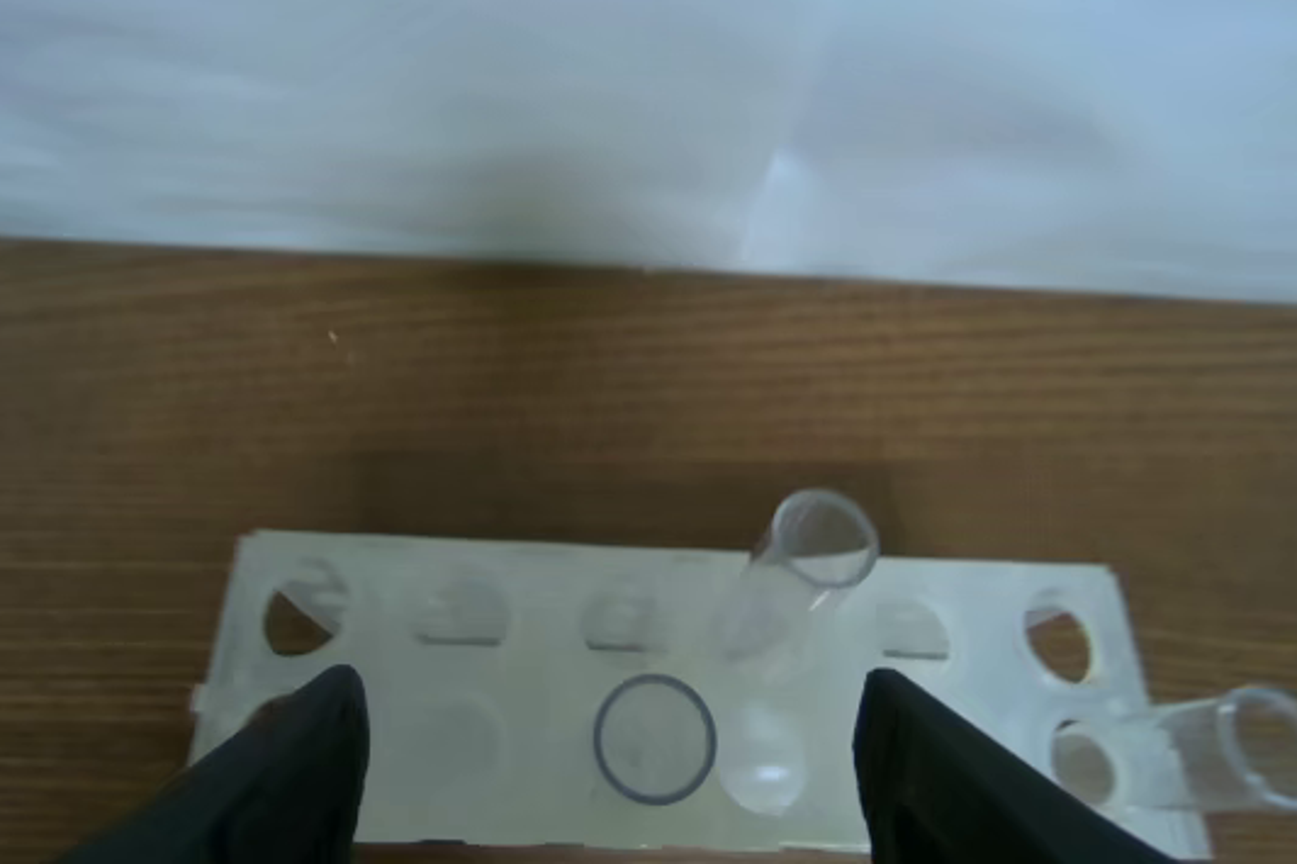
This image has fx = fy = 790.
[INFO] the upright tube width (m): 0.023
